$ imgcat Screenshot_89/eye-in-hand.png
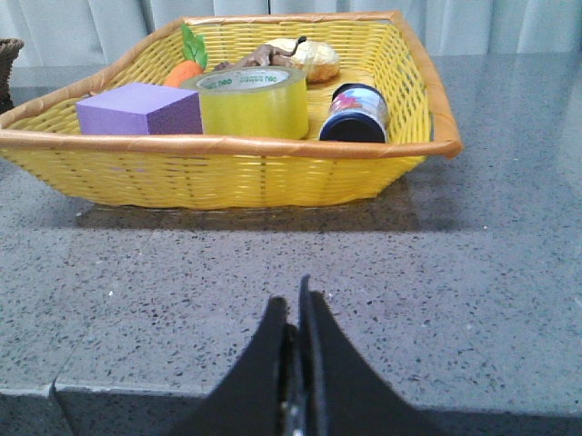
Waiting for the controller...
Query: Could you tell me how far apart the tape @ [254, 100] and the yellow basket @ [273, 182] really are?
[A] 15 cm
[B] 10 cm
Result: B
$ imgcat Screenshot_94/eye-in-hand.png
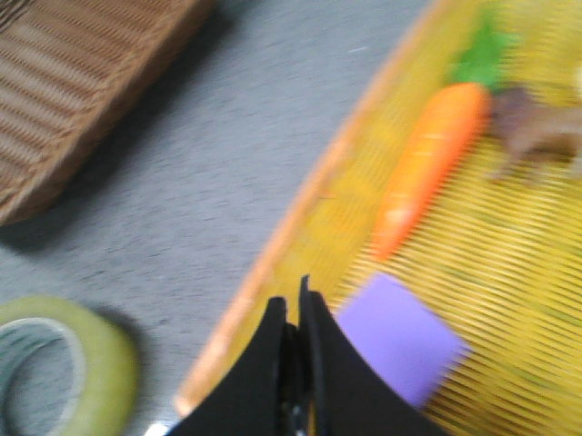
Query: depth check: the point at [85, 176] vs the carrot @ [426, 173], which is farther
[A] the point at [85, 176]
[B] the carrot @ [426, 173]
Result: A
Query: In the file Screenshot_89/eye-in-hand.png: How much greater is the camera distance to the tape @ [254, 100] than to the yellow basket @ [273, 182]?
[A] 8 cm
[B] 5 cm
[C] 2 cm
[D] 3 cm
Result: A
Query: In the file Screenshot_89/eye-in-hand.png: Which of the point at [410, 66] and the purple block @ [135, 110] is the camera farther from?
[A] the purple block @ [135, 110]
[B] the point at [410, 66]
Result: B
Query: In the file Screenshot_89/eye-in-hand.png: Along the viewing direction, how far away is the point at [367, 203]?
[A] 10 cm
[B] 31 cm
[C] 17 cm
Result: B
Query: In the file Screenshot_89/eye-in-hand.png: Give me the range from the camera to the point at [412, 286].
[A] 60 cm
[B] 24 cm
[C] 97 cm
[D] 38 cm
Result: B
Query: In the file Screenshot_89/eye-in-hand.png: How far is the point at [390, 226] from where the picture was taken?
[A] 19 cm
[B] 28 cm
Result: B
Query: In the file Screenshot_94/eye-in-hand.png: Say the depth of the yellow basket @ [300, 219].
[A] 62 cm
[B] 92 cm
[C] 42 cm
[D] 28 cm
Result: D
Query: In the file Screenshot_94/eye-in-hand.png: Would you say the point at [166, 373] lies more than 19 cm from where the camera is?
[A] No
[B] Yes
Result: B
